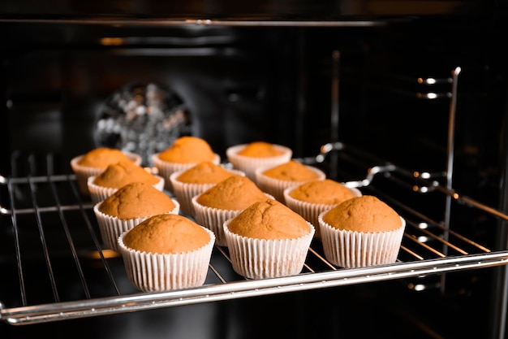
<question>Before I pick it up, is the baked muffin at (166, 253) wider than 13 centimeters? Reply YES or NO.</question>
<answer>NO</answer>
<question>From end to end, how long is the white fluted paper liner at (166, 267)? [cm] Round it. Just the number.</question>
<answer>7</answer>
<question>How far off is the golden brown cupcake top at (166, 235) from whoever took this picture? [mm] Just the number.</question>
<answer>810</answer>
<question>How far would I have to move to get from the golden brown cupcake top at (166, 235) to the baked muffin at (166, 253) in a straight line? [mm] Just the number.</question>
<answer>15</answer>
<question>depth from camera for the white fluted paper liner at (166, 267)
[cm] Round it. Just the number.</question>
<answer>81</answer>
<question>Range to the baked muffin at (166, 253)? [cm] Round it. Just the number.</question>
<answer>80</answer>
